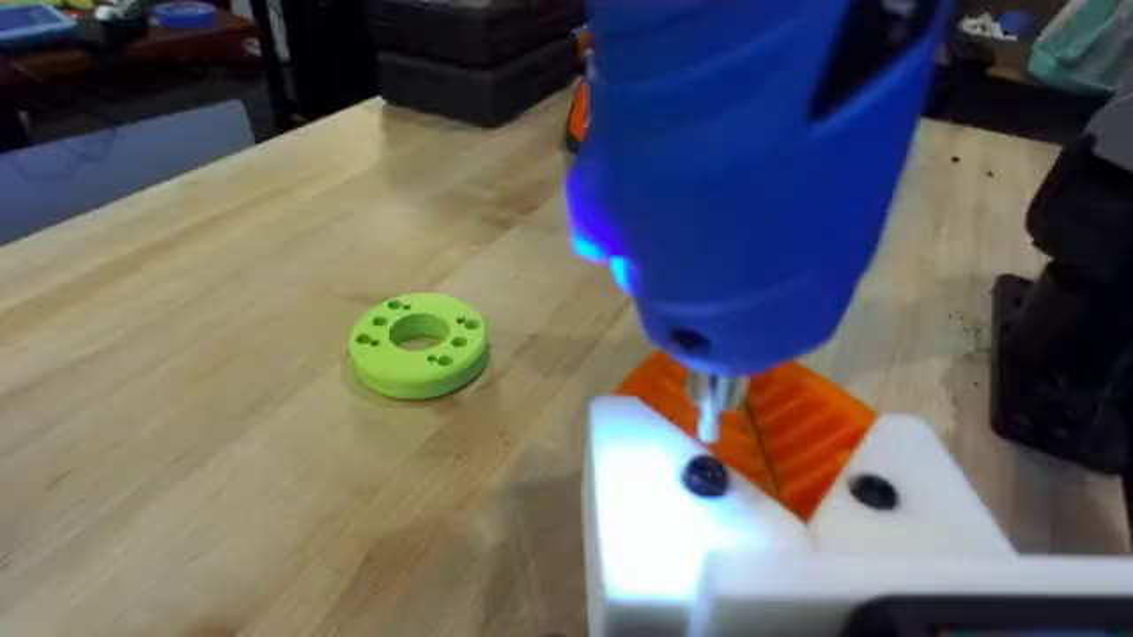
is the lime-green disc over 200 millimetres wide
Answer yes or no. No.
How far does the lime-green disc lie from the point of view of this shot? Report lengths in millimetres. Looking through the camera, the lime-green disc is about 438 millimetres away.
